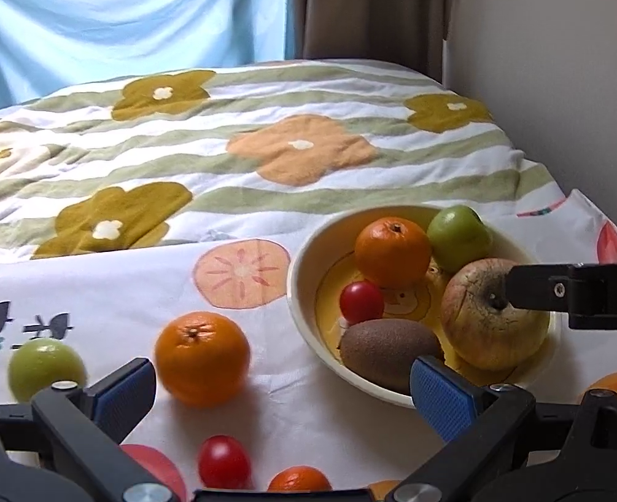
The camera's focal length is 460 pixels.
Euclidean the flowered quilt seen at (168,153)–the green fruit seen at (44,368): 712 mm
depth at the cherry tomato seen at (223,460): 227 mm
deeper object, the small mandarin seen at (296,478) vs the flowered quilt seen at (168,153): the flowered quilt
which farther the spot at pixel (248,180) or the green fruit seen at (44,368): the spot at pixel (248,180)
